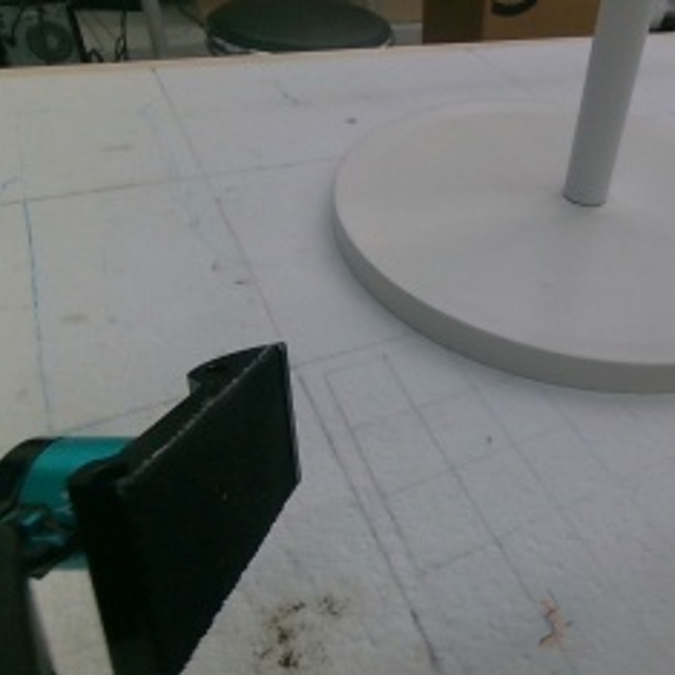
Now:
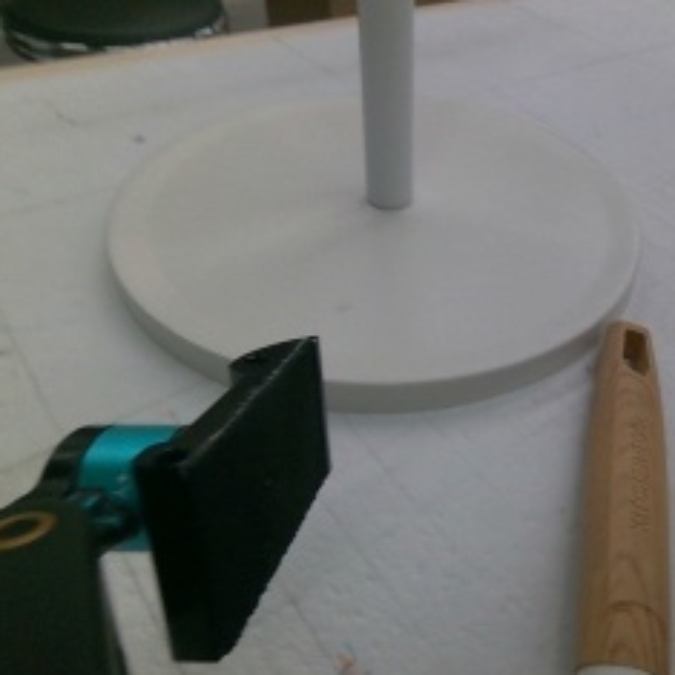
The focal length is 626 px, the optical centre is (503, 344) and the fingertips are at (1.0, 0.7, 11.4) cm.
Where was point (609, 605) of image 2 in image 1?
out of view
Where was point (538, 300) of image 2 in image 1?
out of view
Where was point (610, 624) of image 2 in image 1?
out of view
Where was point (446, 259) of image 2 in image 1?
[641, 257]
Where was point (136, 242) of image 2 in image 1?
[357, 205]
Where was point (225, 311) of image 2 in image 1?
[438, 273]
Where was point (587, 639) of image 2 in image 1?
out of view
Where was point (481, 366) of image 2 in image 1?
out of view
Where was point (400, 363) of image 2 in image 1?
[601, 343]
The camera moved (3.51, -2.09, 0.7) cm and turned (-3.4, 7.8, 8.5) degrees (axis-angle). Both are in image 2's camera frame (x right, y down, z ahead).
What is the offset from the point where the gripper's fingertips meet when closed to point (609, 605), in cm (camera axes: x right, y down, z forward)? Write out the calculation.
Match in image 1: out of view, so can't triangulate
Estimated depth: about 14.0 cm
Right of the camera = (x - centre x) * depth / focal length = (609 - 503) * 14.0 / 626 = 2.4 cm
Down from the camera = (y - centre y) * depth / focal length = (605 - 344) * 14.0 / 626 = 5.8 cm
From the fingertips = (right, down, depth) - fingertips = (2.4, 5.8, 14.0) - (1.0, 0.7, 11.4) = (1.4, 5.1, 2.6) cm
Between the fingers? no
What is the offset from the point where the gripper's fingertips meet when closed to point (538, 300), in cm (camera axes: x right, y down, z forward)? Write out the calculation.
Match in image 1: out of view, so can't triangulate
Estimated depth: about 22.7 cm
Right of the camera = (x - centre x) * depth / focal length = (538 - 503) * 22.7 / 626 = 1.3 cm
Down from the camera = (y - centre y) * depth / focal length = (300 - 344) * 22.7 / 626 = -1.6 cm
From the fingertips = (right, down, depth) - fingertips = (1.3, -1.6, 22.7) - (1.0, 0.7, 11.4) = (0.3, -2.3, 11.3) cm
Between the fingers? no
